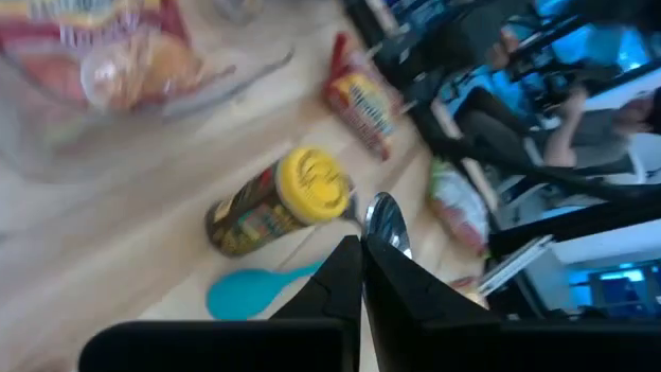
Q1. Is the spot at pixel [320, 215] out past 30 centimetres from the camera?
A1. no

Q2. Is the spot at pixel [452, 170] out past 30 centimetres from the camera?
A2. yes

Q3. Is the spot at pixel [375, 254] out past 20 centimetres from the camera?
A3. no

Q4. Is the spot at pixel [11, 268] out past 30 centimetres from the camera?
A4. no

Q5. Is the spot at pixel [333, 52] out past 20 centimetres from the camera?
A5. yes

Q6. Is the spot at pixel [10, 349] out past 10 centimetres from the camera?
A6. yes

